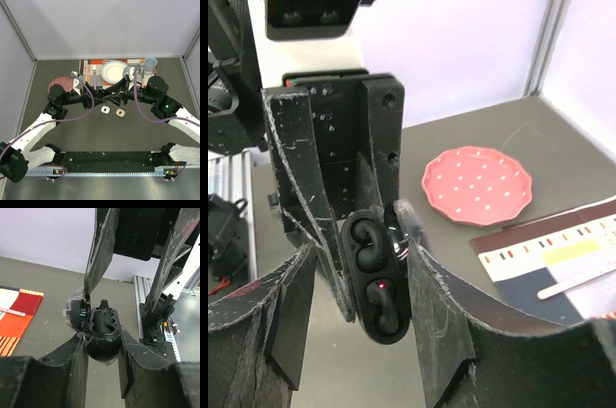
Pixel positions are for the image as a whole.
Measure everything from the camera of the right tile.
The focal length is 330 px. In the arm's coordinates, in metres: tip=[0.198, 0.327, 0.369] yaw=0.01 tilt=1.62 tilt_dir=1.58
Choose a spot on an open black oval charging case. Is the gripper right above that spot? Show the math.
Open black oval charging case: pixel (376, 289)
Where the gripper would land: (365, 275)
Offset right in the picture: about 0.006 m
Offset up in the picture: about -0.006 m
Picture right, in the arm's axes = (cos(yaw), sin(yaw)) = (cos(0.01), sin(0.01)) = (1.000, 0.010)
Picture up, in the arm's axes = (-sin(yaw), cos(yaw)) = (-0.010, 1.000)
Move = offset right * picture right + offset up * picture up = 0.006 * (1.000, 0.010) + (-0.006) * (-0.010, 1.000) = (0.006, -0.006) m
Goal = tip + move = (0.198, 0.327) + (0.006, -0.006) = (0.204, 0.321) m
Distance to move = sqrt(0.006^2 + (-0.006)^2) = 0.008 m
Lined up (within 0.02 m)? 0.008 < 0.02, so yes
